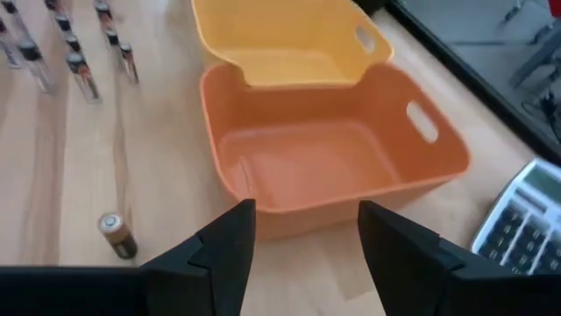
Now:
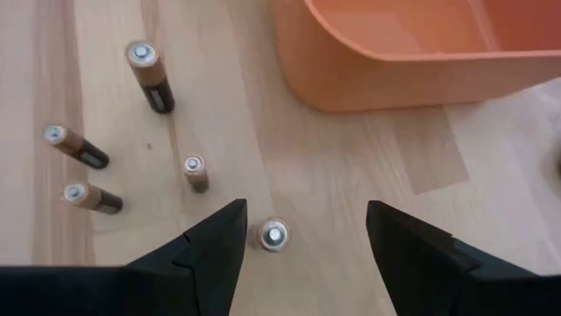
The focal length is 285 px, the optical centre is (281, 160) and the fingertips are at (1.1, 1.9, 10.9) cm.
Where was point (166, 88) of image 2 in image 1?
[129, 241]
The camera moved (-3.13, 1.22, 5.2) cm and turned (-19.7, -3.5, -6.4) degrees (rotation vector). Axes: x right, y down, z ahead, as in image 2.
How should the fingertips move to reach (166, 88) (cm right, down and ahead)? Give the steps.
Match in image 1: (129, 241)
Lens distortion: small
Corrected for the turn = (129, 241) rotated by (19.7, 3.5, 6.4) degrees = (152, 125)
Parallax in y = 125 − 88 = 37 px
Pixels from centre = 125 − 160 = -35 px
Depth = (focal length × move down − pixels from centre × move ahead) / parallax = (285 × 1.22 − (-35) × 5.2) / 37 = (347.7 − (-182)) / 37 = 529.7 / 37 = 14.3 cm
Right of the camera = (x − centre x) × depth / focal length = (166 − 281) × 14.3 / 285 = -5.8 cm
Down from the camera = (y − centre y) × depth / focal length = (88 − 160) × 14.3 / 285 = -3.6 cm
Offset = (right, down, depth) − fingertips = (-5.8, -3.6, 14.3) − (1.1, 1.9, 10.9) = (-6.9, -5.5, 3.4) cm
Between the fingers? no
